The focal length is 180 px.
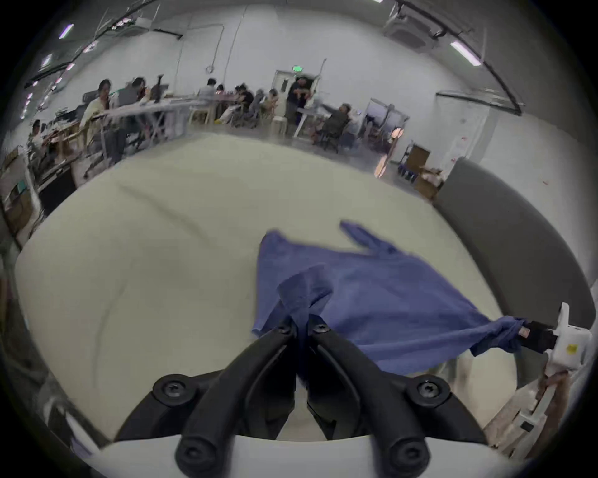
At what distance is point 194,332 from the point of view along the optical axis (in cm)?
21.6

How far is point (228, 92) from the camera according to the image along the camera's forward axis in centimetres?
353.9

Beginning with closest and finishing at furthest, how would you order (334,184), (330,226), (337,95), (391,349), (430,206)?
(391,349) → (330,226) → (334,184) → (430,206) → (337,95)

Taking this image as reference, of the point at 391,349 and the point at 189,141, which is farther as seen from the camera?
the point at 189,141

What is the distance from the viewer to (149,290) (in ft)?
0.763

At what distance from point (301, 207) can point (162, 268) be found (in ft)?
1.386

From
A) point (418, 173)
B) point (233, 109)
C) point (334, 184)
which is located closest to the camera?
point (334, 184)

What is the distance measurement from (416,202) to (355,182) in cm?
54.6

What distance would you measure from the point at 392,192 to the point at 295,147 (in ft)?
9.176

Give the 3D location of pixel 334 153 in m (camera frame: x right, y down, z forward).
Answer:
(0.840, -2.019, 3.815)

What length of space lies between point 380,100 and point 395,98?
62.4 cm

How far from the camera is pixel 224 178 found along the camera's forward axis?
1.884 ft

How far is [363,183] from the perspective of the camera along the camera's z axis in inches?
37.63

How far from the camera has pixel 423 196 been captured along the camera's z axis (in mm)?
3767

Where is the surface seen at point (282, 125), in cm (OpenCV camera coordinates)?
(-36.9, -258.3, 347.6)

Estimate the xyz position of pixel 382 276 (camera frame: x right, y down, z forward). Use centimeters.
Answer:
(19.7, 8.8, 38.5)

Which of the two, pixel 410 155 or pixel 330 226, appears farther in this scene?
pixel 410 155

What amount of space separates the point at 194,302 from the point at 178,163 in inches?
25.21

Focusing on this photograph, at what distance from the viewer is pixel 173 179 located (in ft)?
1.619

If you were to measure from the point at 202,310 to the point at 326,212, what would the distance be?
461 millimetres

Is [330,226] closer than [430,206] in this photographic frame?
Yes

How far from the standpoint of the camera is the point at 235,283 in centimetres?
30.2

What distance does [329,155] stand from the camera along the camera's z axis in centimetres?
352.9
